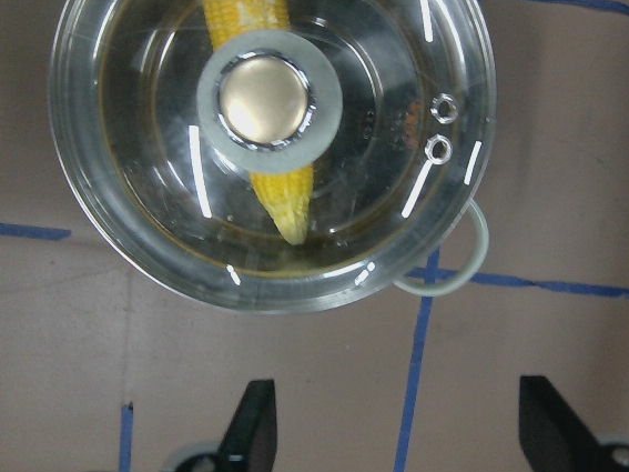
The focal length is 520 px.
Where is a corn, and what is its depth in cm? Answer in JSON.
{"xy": [247, 3], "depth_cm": 30.5}
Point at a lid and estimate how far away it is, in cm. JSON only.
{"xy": [272, 111], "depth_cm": 22.0}
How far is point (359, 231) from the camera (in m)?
0.342
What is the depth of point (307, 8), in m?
0.348
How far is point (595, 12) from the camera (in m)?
0.414
